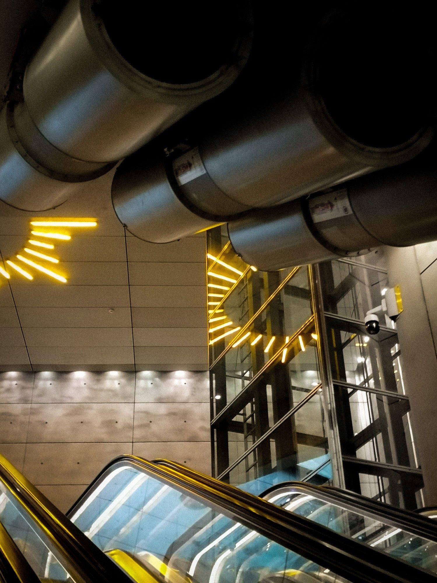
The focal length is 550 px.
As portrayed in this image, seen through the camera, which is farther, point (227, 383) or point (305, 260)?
point (227, 383)

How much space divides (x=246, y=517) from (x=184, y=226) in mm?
1565

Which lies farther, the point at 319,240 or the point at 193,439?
the point at 193,439

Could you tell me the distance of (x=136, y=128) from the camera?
2.27 metres

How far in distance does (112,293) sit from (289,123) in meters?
7.12

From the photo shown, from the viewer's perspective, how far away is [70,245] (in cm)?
771

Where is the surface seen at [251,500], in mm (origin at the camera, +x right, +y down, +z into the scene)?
(162, 1038, 2736)

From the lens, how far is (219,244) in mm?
8688

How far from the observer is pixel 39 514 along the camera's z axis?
8.07 ft

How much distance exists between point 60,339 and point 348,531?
310 inches

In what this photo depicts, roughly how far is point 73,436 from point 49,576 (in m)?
9.42

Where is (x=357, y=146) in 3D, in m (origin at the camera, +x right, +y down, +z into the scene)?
(0.57, -0.60, 2.27)

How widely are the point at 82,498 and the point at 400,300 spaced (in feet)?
11.9

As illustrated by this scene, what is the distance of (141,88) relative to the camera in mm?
2076

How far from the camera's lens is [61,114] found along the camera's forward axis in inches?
91.0

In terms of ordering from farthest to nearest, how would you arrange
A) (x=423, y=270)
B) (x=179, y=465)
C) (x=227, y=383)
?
(x=227, y=383), (x=423, y=270), (x=179, y=465)

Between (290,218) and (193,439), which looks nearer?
(290,218)

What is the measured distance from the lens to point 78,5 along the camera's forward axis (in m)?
2.02

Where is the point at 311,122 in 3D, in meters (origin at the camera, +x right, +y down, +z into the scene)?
(0.37, -0.68, 2.21)

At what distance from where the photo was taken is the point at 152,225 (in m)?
3.21

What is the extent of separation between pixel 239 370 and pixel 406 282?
10.6 ft

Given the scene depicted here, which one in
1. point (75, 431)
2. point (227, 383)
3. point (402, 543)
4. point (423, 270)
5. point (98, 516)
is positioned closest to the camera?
point (402, 543)

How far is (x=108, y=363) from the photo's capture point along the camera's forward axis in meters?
11.4
